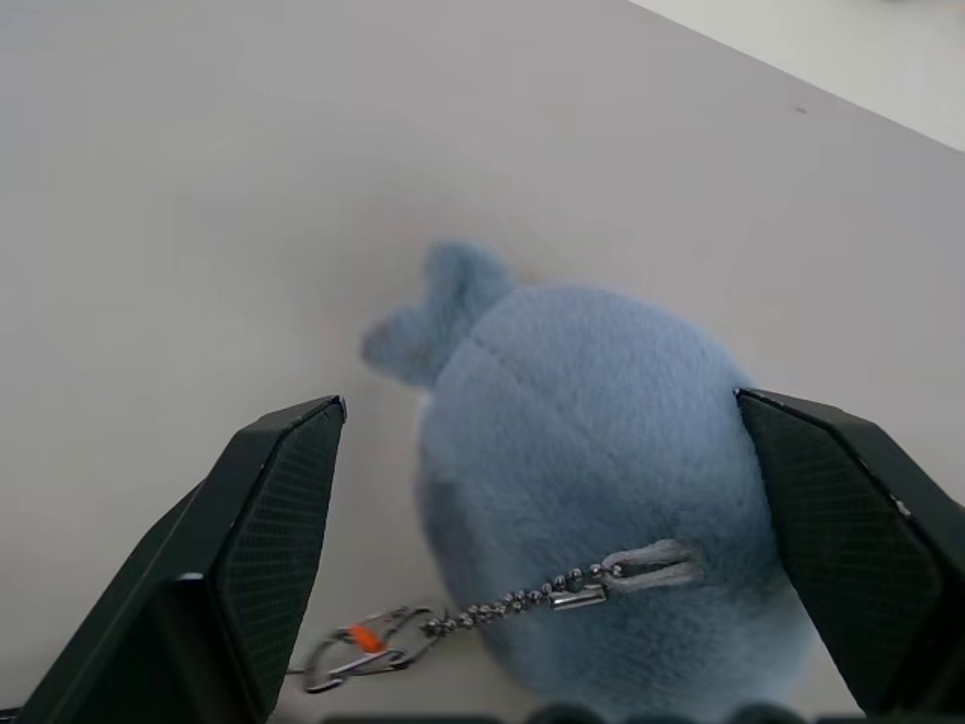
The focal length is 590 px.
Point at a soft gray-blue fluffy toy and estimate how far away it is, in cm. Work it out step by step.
Location: (584, 438)
Opposite edges: (429, 535), (742, 425)
Size in pixels = sqrt((742 - 429)**2 + (535 - 425)**2) = 332 px
Physical size ~ 5.5 cm
Depth = focal length * physical size / size in pixels = 590 * 5.5 / 332 = 9.8 cm
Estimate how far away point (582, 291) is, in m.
0.107
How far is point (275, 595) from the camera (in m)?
0.073
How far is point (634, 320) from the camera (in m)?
0.103
